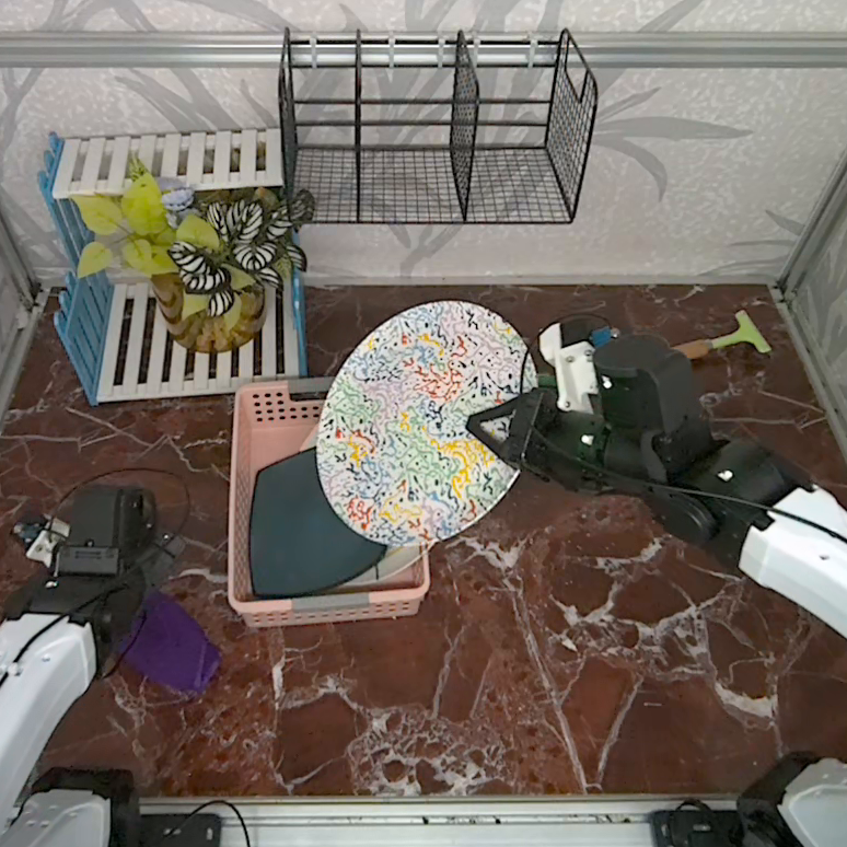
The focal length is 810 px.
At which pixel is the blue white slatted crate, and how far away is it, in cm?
(113, 343), 114.1 cm
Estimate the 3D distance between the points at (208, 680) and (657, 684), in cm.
47.7
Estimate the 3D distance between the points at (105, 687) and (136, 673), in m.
0.039
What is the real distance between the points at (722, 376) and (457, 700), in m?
0.591
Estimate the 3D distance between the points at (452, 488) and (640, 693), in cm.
32.8
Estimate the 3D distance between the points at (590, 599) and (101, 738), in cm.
54.5
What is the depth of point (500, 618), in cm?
90.3
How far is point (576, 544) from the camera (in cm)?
96.4
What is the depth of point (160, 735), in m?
0.825
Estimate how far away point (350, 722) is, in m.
0.832
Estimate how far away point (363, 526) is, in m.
0.782
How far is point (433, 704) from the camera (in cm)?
84.5
